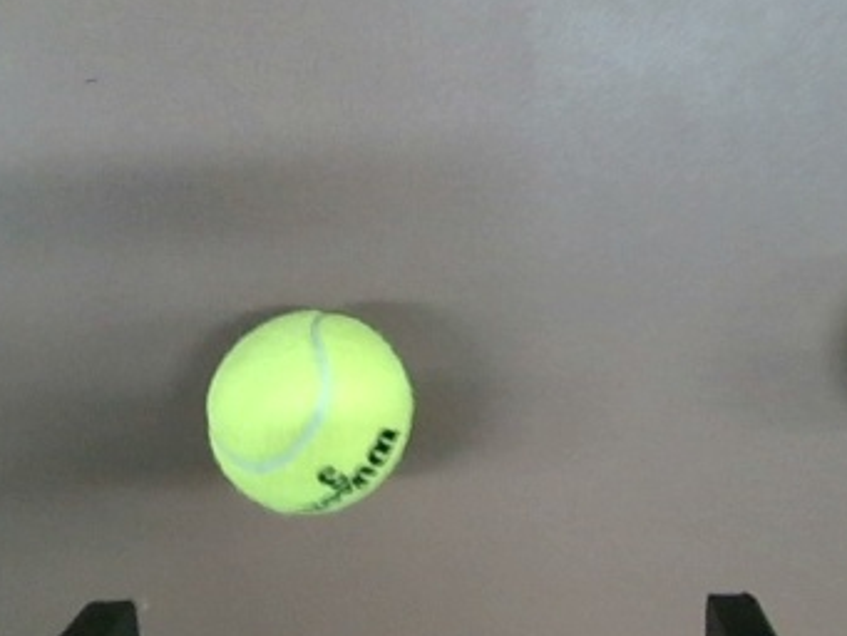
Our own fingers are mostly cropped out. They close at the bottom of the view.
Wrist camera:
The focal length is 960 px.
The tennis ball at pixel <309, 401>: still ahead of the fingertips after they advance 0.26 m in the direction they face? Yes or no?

No.

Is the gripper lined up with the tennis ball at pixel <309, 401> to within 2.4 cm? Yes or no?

No.

